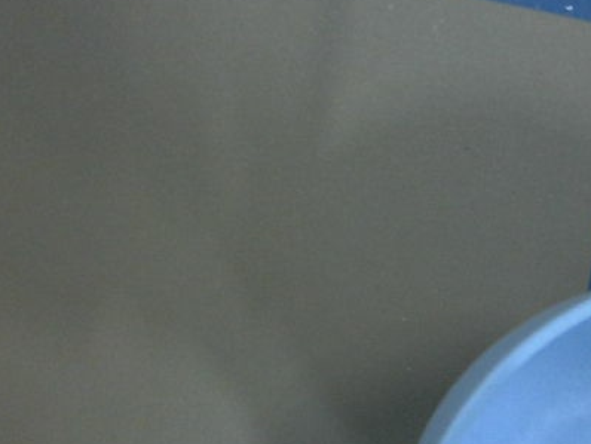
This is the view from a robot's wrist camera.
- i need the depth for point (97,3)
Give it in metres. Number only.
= 0.182
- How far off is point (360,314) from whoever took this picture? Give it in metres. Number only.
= 0.201
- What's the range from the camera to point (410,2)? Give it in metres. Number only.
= 0.190
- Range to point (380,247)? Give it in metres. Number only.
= 0.199
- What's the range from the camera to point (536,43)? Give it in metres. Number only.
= 0.195
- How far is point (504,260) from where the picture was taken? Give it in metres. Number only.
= 0.203
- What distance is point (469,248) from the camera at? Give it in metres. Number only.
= 0.201
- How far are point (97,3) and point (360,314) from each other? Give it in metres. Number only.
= 0.111
